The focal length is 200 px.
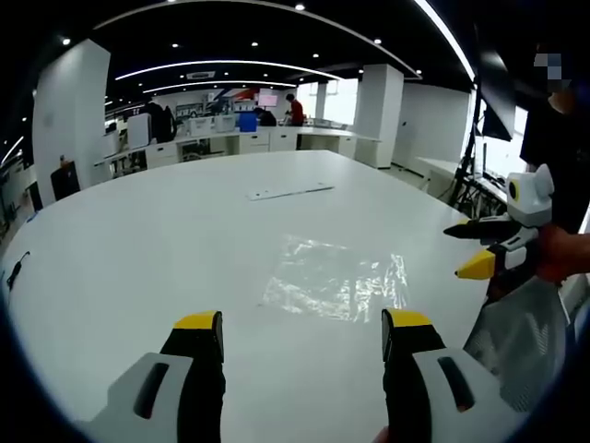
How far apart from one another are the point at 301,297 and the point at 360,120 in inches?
195.25

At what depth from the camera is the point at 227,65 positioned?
4.211m

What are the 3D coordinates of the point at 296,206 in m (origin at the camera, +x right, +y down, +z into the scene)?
(-0.009, -0.044, 0.527)

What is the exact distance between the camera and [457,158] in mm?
3294

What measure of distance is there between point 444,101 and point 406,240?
524.6 centimetres

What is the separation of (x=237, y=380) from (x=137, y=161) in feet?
11.905

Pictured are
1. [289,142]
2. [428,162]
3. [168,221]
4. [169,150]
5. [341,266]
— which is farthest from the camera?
[289,142]

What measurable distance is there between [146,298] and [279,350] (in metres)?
0.222

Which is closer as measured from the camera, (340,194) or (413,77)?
(340,194)

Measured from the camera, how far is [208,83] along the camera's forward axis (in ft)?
16.203

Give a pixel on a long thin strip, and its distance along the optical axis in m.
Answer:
(288, 192), 0.602 m

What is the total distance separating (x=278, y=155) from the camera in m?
1.067

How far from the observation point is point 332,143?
3.236m

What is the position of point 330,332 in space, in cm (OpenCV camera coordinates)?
(4.1, 14.5, 22.5)

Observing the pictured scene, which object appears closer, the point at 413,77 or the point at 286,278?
the point at 286,278

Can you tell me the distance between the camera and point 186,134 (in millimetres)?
1949

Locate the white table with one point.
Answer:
(138, 249)

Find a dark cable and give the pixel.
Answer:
[14,272]

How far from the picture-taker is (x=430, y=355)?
0.050 m

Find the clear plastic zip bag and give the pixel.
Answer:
[336, 278]

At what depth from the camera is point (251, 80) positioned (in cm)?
550.2
